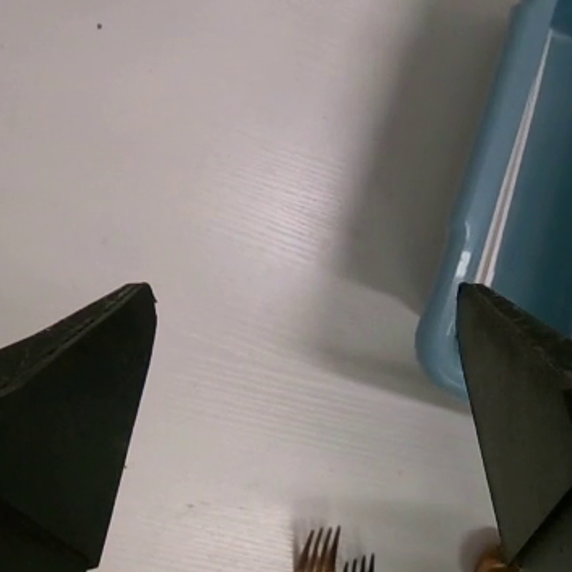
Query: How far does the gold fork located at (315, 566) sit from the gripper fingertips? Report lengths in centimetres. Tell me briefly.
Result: Measured from the fingertips, the gold fork located at (315, 566) is 31.9 centimeters away.
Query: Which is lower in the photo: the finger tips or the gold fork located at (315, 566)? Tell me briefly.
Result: The gold fork located at (315, 566) is lower in the photo.
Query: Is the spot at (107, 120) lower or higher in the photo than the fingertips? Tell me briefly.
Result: In the photo, the spot at (107, 120) appears higher than the fingertips.
